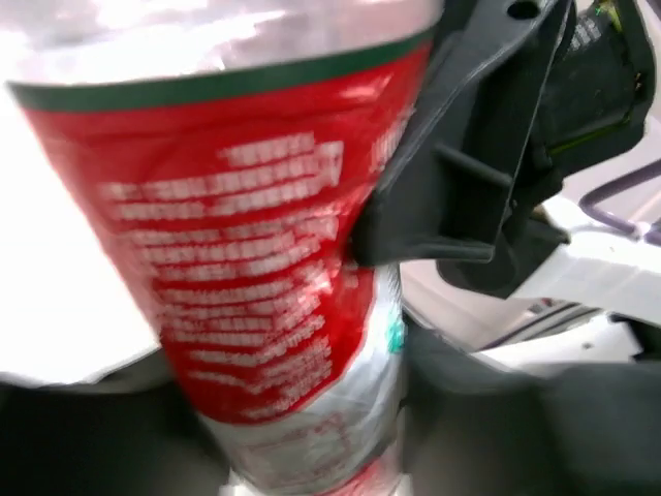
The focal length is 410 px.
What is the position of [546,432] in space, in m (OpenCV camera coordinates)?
(0.018, 0.015, 0.034)

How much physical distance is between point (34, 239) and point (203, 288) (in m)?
0.432

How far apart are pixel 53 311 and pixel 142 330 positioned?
8.1 centimetres

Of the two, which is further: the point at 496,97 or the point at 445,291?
the point at 445,291

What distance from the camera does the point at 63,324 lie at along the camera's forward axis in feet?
1.210

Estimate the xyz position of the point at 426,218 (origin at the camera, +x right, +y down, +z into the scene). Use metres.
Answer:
(0.022, -0.008, 0.095)

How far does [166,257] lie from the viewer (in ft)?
0.192

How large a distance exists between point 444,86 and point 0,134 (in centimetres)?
52.6

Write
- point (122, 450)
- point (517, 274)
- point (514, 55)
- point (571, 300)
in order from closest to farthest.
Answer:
point (122, 450) → point (514, 55) → point (517, 274) → point (571, 300)

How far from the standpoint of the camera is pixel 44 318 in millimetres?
361

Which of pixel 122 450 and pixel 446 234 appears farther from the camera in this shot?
pixel 446 234

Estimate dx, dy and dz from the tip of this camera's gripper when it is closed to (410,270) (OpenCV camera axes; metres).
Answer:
(0.145, 0.013, 0.582)

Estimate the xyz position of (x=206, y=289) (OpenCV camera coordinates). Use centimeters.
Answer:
(-1.9, 0.5, 6.1)

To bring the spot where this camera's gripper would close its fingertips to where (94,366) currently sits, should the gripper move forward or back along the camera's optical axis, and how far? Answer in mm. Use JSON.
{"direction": "forward", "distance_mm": 217}

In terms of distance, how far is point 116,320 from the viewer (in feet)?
1.322

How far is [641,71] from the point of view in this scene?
16.9cm

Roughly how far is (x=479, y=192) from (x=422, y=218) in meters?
0.033

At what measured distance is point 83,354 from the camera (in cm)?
36.5

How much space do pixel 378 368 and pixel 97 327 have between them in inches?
15.32

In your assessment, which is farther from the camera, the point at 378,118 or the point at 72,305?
the point at 72,305

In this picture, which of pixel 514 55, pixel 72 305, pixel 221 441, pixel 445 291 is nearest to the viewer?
pixel 221 441

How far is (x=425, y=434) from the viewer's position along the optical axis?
0.214 ft

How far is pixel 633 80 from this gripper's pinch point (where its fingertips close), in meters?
0.163

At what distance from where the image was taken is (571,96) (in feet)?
0.581

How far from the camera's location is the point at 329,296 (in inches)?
2.68

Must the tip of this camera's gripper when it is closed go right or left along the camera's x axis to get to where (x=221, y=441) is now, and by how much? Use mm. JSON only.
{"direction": "left", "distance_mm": 17}
